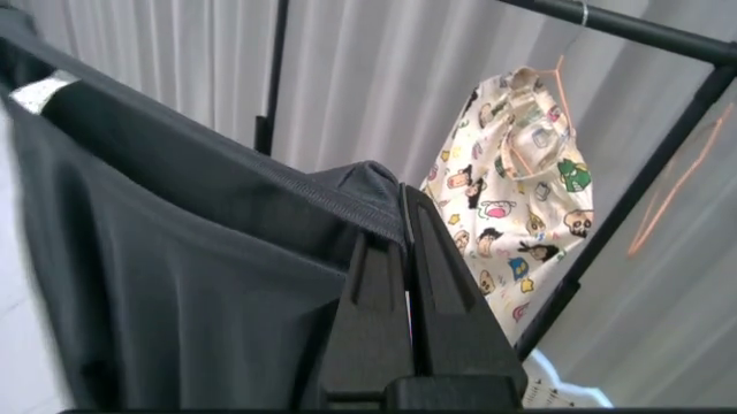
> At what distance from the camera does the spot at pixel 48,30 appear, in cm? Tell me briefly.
264.2 cm or so.
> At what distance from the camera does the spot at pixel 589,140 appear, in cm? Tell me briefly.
105.5 cm or so.
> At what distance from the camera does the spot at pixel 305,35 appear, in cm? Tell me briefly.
147.1 cm or so.
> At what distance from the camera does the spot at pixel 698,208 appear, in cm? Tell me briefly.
96.7 cm or so.
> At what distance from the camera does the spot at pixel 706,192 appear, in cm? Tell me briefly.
94.7 cm or so.
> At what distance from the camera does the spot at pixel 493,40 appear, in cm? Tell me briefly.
110.7 cm or so.
